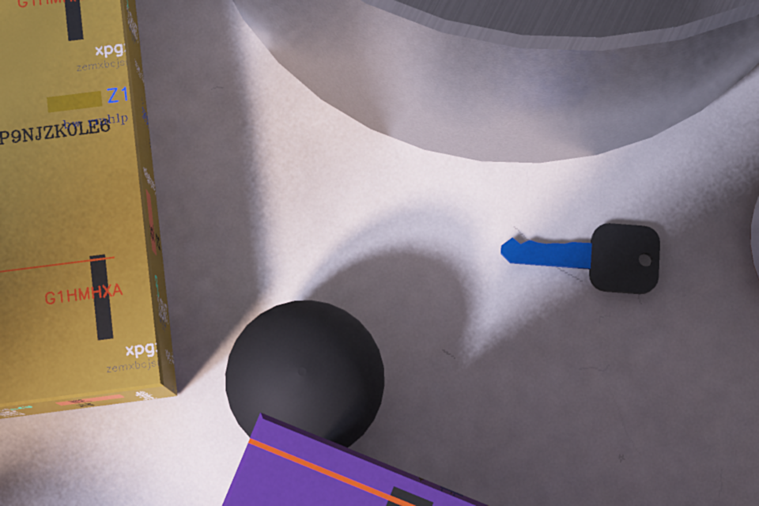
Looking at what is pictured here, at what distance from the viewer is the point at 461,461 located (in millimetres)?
429

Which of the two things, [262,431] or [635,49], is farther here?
[635,49]

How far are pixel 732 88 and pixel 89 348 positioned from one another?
200 mm

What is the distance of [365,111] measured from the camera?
0.429 metres

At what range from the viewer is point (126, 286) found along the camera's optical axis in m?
0.405

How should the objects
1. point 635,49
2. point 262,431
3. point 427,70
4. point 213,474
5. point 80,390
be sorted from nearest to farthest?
point 262,431 < point 635,49 < point 427,70 < point 80,390 < point 213,474

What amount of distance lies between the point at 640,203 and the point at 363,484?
0.758 ft

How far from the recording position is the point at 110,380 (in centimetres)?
40.0

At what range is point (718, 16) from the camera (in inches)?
13.09

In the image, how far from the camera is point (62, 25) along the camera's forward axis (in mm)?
417

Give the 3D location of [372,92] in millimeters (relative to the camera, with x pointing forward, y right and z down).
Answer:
(403, -2, -42)

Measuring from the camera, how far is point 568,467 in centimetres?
42.9

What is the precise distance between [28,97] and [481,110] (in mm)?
124

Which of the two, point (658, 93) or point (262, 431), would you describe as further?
point (658, 93)

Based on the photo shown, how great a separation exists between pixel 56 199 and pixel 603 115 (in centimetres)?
14.6

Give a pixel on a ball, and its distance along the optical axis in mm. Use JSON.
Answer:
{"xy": [307, 371], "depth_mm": 390}

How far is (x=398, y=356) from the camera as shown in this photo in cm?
43.4

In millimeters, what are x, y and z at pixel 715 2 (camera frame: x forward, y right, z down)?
(450, 99, -73)
